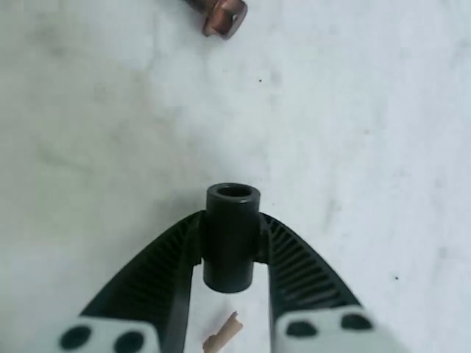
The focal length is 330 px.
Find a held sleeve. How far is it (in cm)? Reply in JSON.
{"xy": [231, 243], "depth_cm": 11.5}
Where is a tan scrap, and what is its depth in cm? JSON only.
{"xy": [224, 334], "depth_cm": 13.9}
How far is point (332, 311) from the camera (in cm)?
8.1
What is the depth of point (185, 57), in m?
0.137
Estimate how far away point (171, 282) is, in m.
0.093
